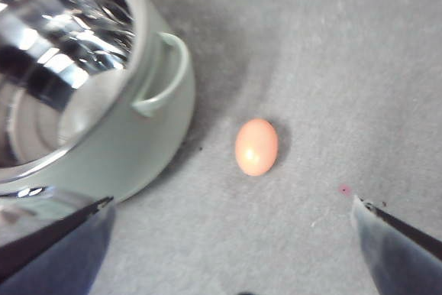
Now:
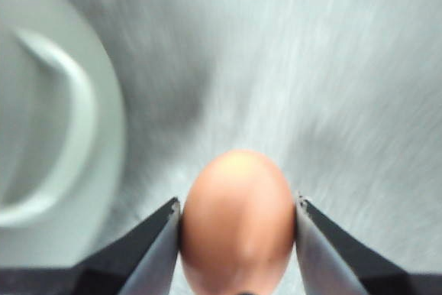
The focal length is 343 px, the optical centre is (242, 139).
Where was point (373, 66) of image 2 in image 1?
[348, 53]
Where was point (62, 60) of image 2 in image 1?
[172, 37]
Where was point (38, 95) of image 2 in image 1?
[159, 55]
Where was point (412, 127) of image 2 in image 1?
[372, 89]
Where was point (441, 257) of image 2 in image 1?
[389, 166]
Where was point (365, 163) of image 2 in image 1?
[340, 112]
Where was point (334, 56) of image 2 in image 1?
[323, 49]
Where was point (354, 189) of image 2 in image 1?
[333, 127]
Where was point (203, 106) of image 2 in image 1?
[240, 83]
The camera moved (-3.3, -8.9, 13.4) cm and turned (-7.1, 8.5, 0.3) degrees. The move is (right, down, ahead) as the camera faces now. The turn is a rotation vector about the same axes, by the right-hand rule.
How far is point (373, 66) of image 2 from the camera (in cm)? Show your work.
Match in image 1: (348, 53)
Lens distortion: small
Without the rotation = (348, 53) rotated by (7.1, -8.5, -0.3) degrees = (297, 9)
Shift in x = 297 - 373 = -76 px
Pixels from centre = 297 - 242 = 55 px
Depth = (focal length * move right - pixels from centre * move ahead) / shift = (343 * (-3.3) - 55 * 13.4) / (-76) = (-1131.9 - 737) / (-76) = -1868.9 / (-76) = 24.6 cm
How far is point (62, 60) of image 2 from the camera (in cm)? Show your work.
Match in image 1: (172, 37)
Lens distortion: small
Without the rotation = (172, 37) rotated by (7.1, -8.5, -0.3) degrees = (111, -17)
Shift in y = -17 - 60 = -77 px
Pixels from centre = -17 - 139 = -156 px
Depth = (focal length * move down - pixels from centre * move ahead) / shift = (343 * (-8.9) - (-156) * 13.4) / (-77) = (-3052.7 - (-2090.4)) / (-77) = -962.3 / (-77) = 12.5 cm
